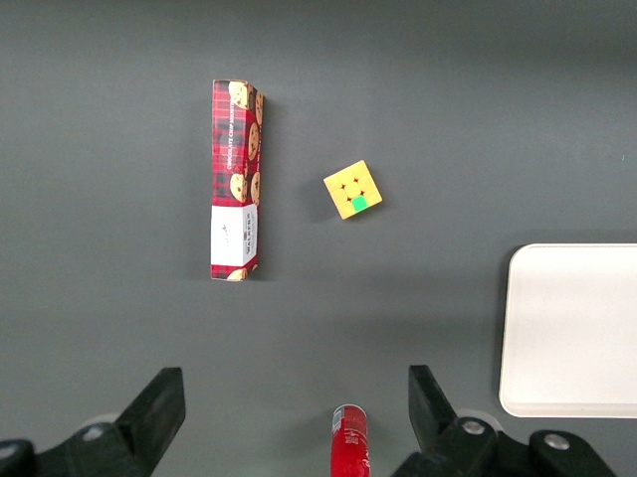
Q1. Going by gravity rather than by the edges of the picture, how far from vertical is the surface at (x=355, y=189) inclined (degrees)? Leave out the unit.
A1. 86

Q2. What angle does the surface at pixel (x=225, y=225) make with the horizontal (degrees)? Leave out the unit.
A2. 2

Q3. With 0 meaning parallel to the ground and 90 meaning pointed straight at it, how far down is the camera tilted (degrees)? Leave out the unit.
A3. 82

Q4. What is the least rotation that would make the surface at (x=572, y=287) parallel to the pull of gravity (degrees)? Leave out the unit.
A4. 88

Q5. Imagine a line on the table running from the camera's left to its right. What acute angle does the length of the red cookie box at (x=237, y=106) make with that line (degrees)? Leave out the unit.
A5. 86

